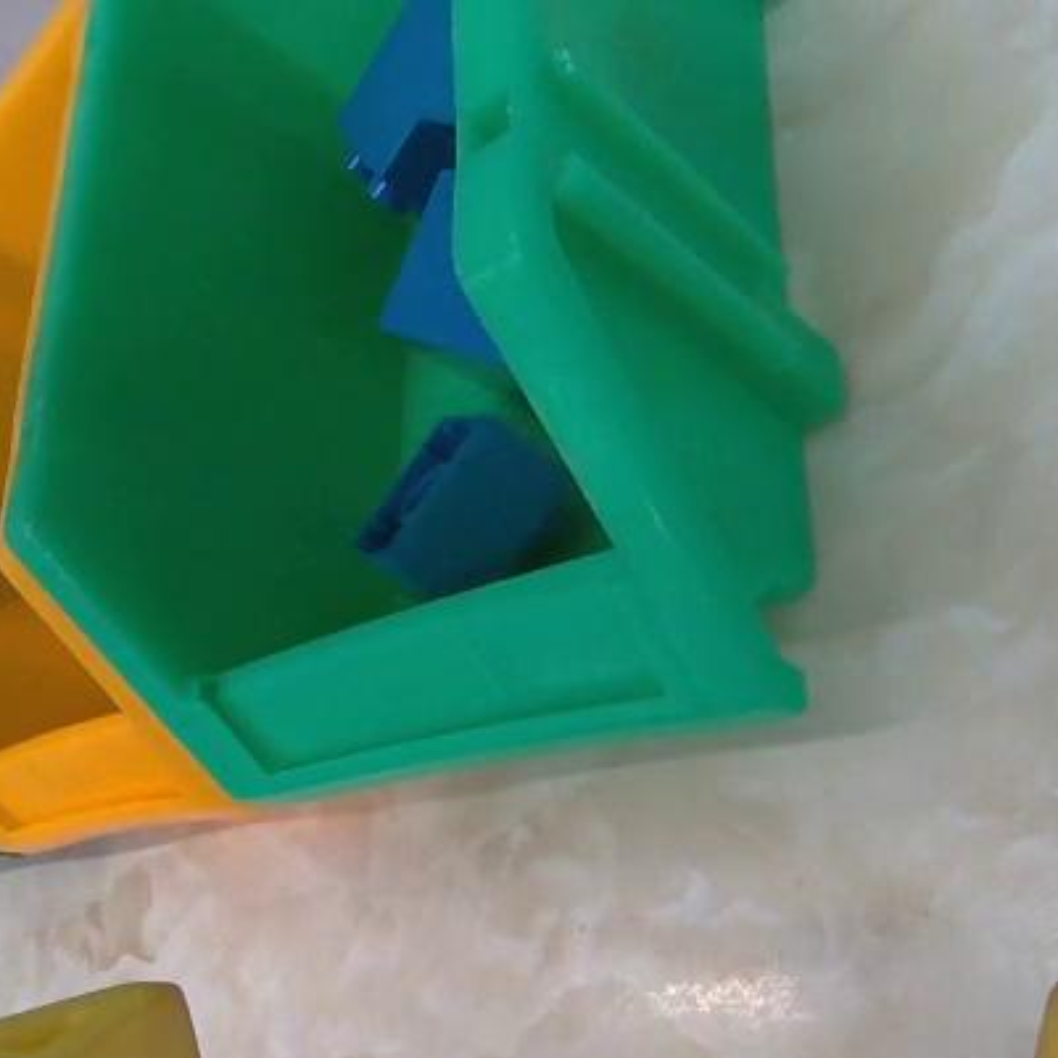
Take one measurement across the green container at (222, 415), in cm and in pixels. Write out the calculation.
Physical size ≈ 13.8 cm
Edges: (22, 401), (840, 401)
Apparent size = 840 − 22 = 818 px
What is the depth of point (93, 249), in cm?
18.8
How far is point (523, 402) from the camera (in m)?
0.214
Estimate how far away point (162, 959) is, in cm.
27.2
